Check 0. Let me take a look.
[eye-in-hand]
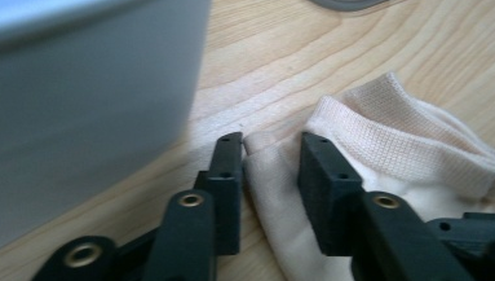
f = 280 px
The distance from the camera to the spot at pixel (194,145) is 11.4 cm.
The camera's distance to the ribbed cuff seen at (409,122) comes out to 10.5 cm.
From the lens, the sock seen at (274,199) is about 9.3 cm away.
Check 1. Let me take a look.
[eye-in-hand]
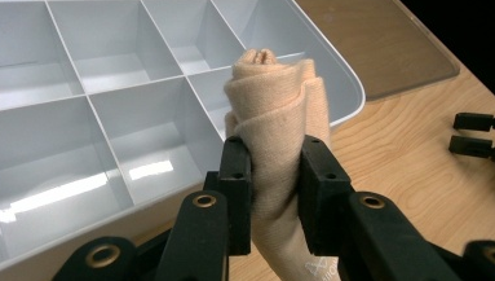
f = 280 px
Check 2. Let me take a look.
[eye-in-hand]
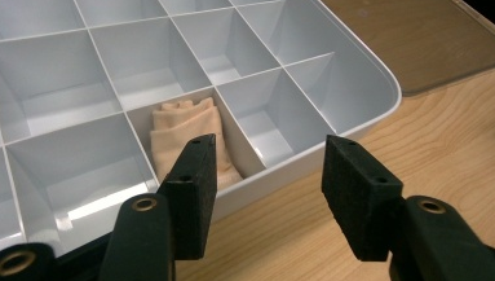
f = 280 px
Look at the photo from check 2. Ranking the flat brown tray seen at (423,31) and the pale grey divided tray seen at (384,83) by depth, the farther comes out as the flat brown tray.
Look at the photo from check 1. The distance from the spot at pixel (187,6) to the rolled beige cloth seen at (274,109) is 19.8 cm.
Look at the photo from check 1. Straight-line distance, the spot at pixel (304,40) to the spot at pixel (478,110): 37.8 cm.
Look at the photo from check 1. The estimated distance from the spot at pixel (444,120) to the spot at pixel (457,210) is 14.3 cm.
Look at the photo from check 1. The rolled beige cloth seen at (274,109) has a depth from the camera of 8.4 cm.
